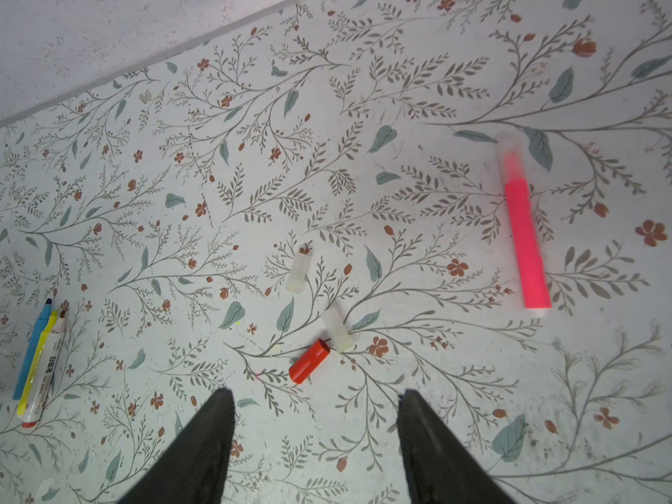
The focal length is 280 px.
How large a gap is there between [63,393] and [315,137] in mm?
421

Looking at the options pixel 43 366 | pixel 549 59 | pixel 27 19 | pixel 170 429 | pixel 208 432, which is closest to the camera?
pixel 208 432

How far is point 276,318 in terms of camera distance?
0.901 feet

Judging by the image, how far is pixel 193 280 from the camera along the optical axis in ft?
1.007

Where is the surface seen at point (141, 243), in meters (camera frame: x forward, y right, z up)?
(0.337, -0.245, 0.010)

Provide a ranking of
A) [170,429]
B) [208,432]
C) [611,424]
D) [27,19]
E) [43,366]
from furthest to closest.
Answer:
[27,19]
[43,366]
[170,429]
[611,424]
[208,432]

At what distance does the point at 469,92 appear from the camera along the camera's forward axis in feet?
0.869

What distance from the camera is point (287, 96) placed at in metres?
0.317

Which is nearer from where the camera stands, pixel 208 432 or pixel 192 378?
pixel 208 432

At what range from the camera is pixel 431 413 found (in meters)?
0.084

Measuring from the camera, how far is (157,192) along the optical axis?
1.127ft

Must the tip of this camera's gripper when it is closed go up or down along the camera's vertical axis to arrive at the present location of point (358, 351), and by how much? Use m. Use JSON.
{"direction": "down", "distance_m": 0.033}

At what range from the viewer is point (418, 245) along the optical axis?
253 mm

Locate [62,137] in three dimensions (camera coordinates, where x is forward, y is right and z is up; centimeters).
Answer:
(41.9, -44.1, 17.2)

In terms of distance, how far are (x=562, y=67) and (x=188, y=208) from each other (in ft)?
1.276

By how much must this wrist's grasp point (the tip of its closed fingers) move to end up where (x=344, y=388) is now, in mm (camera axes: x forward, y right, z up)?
(153, 14, -62)

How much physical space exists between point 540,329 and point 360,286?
137 mm

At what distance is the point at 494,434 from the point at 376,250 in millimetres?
155

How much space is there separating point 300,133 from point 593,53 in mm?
260

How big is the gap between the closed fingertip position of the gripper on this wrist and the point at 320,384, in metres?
0.170

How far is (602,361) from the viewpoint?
0.209 metres

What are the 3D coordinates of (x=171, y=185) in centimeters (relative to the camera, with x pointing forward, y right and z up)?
(34.0, -20.9, 7.9)

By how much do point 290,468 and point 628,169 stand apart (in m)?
0.350

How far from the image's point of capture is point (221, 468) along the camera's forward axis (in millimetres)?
84

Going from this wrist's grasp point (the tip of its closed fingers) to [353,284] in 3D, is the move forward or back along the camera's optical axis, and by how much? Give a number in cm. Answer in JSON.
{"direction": "forward", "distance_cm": 16.6}

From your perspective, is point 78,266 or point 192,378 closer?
point 192,378

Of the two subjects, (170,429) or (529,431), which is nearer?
(529,431)
